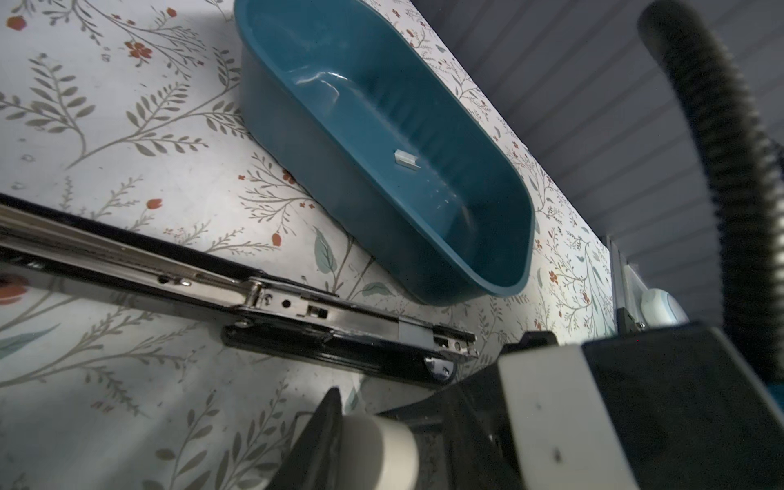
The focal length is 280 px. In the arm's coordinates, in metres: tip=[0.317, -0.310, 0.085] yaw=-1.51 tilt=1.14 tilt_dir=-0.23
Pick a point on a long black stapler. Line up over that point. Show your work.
Long black stapler: at (254, 297)
Going straight down, the gripper lands at: (318, 418)
Offset right in the picture ≈ -0.046 m
Offset up in the picture ≈ 0.043 m
Picture right, in the arm's axes = (cos(yaw), sin(yaw)) = (cos(-1.51), sin(-1.51)) = (0.061, -0.998)
Picture up, in the arm's axes = (-sin(yaw), cos(yaw)) = (0.998, 0.061)
Move = offset right × picture right + offset up × picture up = -0.046 × (0.061, -0.998) + 0.043 × (0.998, 0.061) = (0.040, 0.049) m
New position = tip + move = (0.317, -0.310) + (0.040, 0.049) = (0.357, -0.261) m
Distance to move = √(0.040² + 0.049²) = 0.063 m
Lined up before moving (within 0.02 m)? 0.063 ≥ 0.02, so no
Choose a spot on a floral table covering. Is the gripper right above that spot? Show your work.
Floral table covering: at (126, 177)
Going straight down, the gripper lands at: (318, 418)
Offset right in the picture ≈ -0.118 m
Offset up in the picture ≈ 0.096 m
Picture right, in the arm's axes = (cos(yaw), sin(yaw)) = (cos(-1.51), sin(-1.51)) = (0.061, -0.998)
Picture up, in the arm's axes = (-sin(yaw), cos(yaw)) = (0.998, 0.061)
Move = offset right × picture right + offset up × picture up = -0.118 × (0.061, -0.998) + 0.096 × (0.998, 0.061) = (0.089, 0.124) m
New position = tip + move = (0.317, -0.310) + (0.089, 0.124) = (0.406, -0.186) m
Distance to move = √(0.089² + 0.124²) = 0.153 m
Lined up (within 0.02 m)? 0.153 ≥ 0.02, so no
